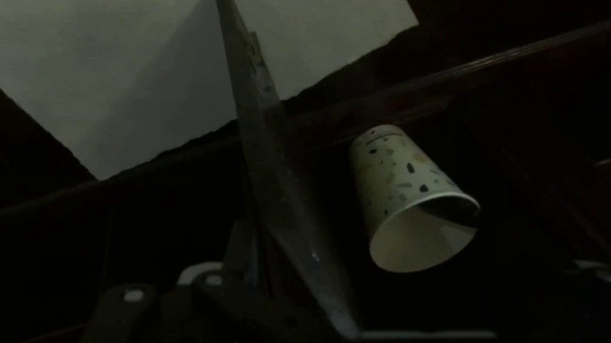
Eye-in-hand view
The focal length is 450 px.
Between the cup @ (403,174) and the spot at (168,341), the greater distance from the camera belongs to the cup @ (403,174).
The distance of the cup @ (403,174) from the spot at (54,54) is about 27 centimeters.
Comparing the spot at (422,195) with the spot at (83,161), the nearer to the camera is the spot at (422,195).
